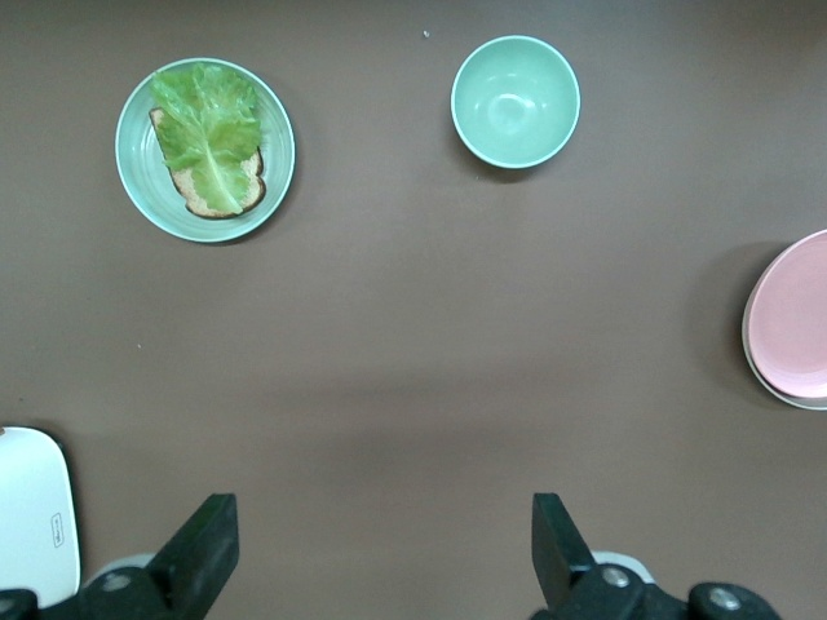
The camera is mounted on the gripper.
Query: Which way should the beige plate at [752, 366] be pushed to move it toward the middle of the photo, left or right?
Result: left
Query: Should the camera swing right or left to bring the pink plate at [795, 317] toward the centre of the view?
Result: right
